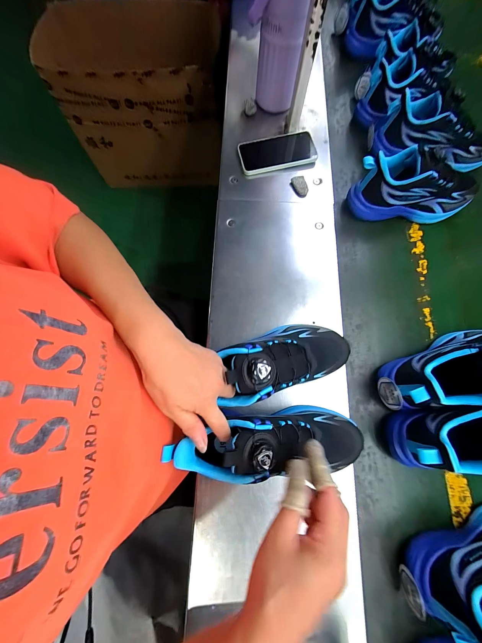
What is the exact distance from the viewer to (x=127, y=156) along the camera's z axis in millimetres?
1196

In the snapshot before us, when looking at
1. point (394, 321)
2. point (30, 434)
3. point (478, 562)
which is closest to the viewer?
point (30, 434)

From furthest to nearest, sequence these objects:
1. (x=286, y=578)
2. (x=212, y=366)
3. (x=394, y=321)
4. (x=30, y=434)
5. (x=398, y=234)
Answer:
(x=398, y=234) > (x=394, y=321) > (x=212, y=366) > (x=286, y=578) > (x=30, y=434)

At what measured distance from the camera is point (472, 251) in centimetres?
47.0

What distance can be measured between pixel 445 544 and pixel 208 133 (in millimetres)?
1454

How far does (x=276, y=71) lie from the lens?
18.56 inches

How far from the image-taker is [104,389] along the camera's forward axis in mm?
185

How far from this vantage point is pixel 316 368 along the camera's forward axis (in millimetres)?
331

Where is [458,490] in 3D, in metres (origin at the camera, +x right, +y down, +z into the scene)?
(0.346, 0.268, 0.370)

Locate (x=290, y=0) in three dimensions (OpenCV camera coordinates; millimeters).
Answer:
(79, -516, 374)

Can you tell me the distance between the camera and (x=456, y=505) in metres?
0.36

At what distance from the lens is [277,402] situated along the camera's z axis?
1.243 feet

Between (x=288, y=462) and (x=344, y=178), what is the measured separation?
57.8 centimetres

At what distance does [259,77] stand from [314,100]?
15.5 cm

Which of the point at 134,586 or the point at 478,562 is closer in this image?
the point at 478,562

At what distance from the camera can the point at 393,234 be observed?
1.610 ft

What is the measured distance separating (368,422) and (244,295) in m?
0.30

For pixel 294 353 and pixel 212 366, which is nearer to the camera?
pixel 212 366

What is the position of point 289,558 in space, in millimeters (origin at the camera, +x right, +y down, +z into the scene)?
(37, 181, 177)

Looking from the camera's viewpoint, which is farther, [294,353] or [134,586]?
[134,586]

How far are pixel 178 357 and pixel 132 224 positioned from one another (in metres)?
1.45

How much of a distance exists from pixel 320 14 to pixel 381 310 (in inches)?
18.44

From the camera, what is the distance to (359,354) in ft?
1.38
